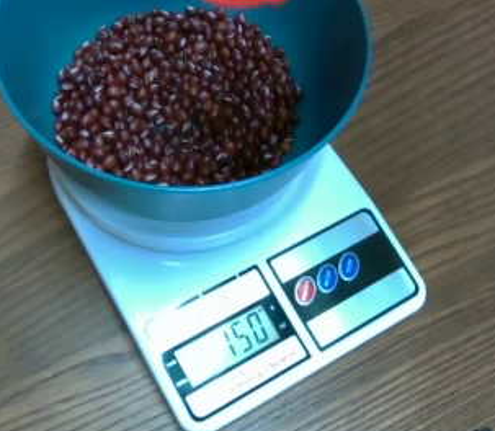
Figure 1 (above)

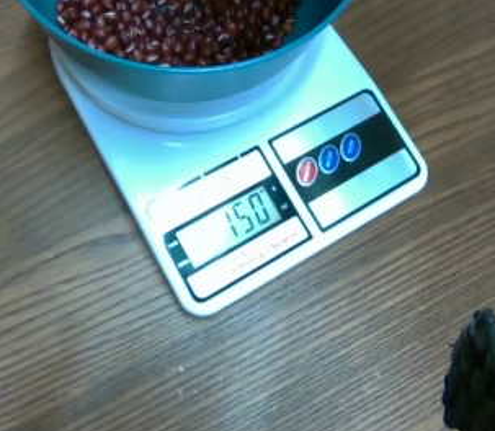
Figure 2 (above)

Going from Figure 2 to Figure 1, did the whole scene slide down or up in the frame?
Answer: down
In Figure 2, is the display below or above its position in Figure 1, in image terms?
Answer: above
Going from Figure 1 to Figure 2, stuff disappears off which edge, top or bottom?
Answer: top
